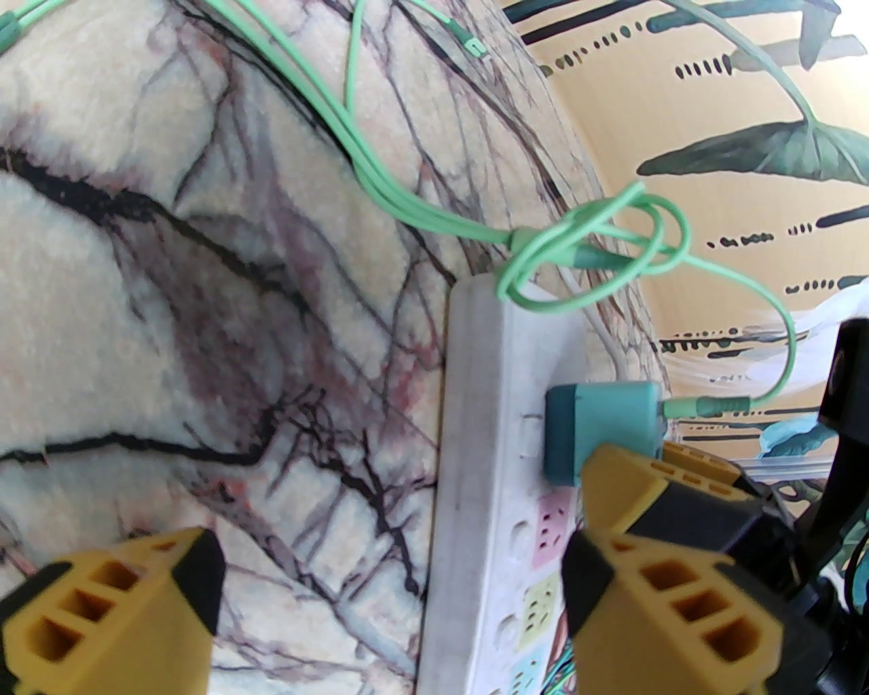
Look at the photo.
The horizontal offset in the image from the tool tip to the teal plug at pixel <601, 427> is 83 mm right.
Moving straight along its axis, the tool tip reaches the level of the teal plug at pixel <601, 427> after 56 mm.
